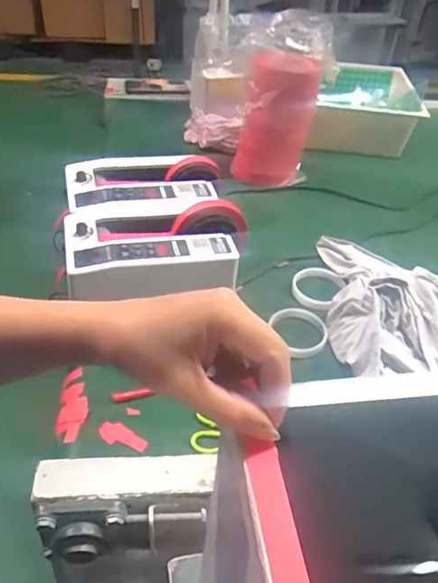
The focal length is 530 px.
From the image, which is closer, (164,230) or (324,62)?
(164,230)

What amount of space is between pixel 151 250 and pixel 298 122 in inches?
18.62

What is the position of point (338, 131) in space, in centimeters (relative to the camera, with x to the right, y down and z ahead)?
(26.2, -35.1, 115.7)

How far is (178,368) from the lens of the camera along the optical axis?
259 millimetres

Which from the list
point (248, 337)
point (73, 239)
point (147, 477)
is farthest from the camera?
point (73, 239)

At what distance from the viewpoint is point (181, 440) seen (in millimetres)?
618

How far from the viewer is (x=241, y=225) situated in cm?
73.3

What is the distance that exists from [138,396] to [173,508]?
0.141 meters

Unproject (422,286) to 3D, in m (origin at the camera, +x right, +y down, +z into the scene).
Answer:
(0.279, -0.008, 0.732)

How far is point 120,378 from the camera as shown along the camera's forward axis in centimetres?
67.8

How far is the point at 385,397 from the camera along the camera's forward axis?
0.304 metres

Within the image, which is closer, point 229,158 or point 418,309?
point 418,309

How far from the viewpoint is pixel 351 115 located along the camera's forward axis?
114.1 centimetres

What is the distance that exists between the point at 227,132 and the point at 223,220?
1.646 feet

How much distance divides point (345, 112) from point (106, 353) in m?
1.010

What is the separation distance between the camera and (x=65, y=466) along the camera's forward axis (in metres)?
0.584

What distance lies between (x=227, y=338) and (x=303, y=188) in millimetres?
897

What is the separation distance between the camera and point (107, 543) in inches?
22.30

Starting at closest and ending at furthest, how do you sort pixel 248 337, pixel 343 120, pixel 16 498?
pixel 248 337 → pixel 343 120 → pixel 16 498

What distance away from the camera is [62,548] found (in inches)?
21.91

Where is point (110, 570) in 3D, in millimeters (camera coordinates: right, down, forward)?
(-134, 344, 665)

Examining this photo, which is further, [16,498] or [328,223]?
[16,498]

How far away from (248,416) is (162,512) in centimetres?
35.1
